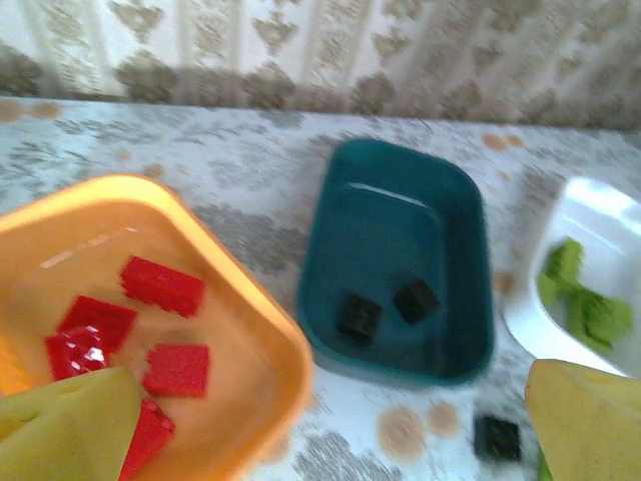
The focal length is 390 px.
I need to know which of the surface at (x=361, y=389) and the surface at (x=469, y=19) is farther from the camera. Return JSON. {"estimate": "surface at (x=469, y=19)"}
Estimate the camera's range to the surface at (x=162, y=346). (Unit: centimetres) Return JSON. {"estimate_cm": 28.0}
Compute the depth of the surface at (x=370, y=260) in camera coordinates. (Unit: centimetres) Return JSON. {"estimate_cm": 40.2}
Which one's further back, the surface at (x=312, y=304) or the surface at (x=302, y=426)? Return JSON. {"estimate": "surface at (x=312, y=304)"}
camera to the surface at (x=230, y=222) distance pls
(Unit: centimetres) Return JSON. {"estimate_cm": 39.4}
